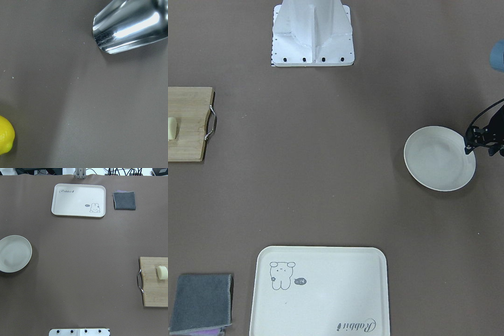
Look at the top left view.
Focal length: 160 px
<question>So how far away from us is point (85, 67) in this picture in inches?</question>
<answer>11.5 inches</answer>
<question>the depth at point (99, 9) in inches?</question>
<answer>11.2 inches</answer>
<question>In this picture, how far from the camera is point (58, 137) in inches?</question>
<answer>11.9 inches</answer>
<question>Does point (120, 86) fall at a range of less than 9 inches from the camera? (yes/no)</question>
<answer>no</answer>
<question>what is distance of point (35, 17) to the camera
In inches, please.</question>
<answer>11.4 inches</answer>
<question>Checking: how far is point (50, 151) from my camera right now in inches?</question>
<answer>12.0 inches</answer>
